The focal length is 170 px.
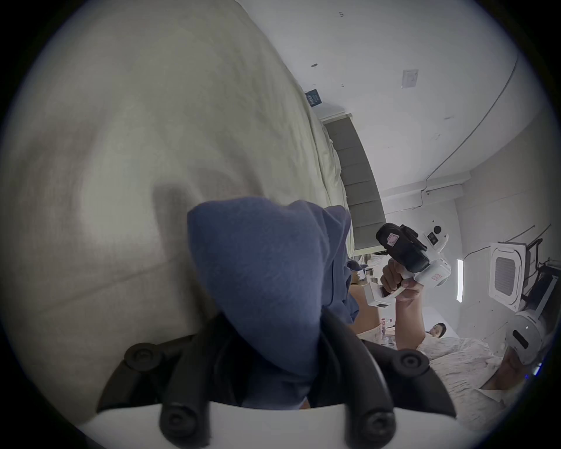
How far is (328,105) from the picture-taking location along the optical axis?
3.781 feet

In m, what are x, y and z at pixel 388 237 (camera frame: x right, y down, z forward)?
(0.159, 0.018, 0.212)

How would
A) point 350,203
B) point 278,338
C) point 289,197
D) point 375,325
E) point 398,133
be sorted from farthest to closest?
1. point 398,133
2. point 350,203
3. point 375,325
4. point 289,197
5. point 278,338

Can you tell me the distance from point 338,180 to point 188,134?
100.8 cm

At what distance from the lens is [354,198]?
1.14 metres

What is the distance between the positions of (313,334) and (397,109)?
197.5 cm

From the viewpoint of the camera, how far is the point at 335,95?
1033mm

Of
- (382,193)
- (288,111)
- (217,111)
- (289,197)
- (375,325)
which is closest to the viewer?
(217,111)

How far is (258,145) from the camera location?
166 mm

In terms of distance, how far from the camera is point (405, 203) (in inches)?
174.58

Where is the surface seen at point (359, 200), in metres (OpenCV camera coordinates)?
(0.575, -0.179, 1.125)

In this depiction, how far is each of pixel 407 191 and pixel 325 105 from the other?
15.129ft

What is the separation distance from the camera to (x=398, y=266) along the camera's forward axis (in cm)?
26.7

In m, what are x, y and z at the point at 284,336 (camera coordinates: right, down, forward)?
(0.002, 0.051, 0.064)

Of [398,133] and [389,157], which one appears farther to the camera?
[389,157]

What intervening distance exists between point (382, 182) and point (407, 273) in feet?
13.29

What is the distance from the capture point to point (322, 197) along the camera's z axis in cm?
44.5

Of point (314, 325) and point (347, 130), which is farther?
point (347, 130)

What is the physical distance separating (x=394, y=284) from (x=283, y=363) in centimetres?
33.5

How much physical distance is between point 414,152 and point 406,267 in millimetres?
2925

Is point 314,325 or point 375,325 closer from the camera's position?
point 314,325

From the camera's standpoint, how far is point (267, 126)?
19.7cm

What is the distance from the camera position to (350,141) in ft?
3.85
